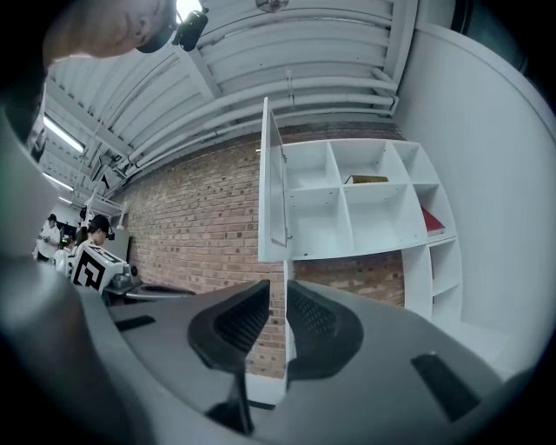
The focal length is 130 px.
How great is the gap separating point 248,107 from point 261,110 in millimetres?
131

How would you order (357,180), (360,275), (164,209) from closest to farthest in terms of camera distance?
(357,180) < (360,275) < (164,209)

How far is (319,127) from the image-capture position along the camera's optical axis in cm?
115.4

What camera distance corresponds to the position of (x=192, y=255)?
3.212 ft

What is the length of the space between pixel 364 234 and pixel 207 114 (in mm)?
1709

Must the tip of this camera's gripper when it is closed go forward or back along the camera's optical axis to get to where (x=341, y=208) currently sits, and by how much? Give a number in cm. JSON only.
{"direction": "forward", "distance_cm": 47.9}

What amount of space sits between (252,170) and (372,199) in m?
0.958

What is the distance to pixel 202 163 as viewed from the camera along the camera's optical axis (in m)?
1.305

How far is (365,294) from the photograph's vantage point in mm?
665

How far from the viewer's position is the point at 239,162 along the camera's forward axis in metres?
1.182

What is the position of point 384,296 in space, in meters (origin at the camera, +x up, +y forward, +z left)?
(-0.502, 0.627, -0.684)

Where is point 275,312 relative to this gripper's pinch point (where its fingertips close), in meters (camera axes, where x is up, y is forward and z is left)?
(-0.553, 0.633, 0.006)

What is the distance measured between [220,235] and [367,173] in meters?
1.199

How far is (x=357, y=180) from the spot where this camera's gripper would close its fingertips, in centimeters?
66.3

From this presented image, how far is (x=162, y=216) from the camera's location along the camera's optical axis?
120.1cm

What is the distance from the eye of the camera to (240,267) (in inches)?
34.45

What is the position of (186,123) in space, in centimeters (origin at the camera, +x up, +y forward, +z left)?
(101.2, 104.4, 97.5)

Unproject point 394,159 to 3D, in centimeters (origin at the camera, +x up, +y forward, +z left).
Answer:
(35.3, 58.7, -69.9)

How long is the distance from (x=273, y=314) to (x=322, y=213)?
724mm

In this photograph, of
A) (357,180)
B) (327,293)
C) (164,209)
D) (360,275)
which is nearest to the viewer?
(327,293)

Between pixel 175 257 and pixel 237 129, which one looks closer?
pixel 175 257

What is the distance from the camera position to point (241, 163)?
1167mm

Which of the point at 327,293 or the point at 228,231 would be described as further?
the point at 228,231

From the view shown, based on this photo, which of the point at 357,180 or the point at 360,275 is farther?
the point at 360,275

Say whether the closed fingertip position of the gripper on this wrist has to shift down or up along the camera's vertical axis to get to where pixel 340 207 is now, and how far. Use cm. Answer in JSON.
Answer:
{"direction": "up", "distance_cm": 10.9}

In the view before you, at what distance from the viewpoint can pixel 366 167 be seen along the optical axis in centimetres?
82.4

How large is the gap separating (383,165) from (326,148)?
42.0 centimetres
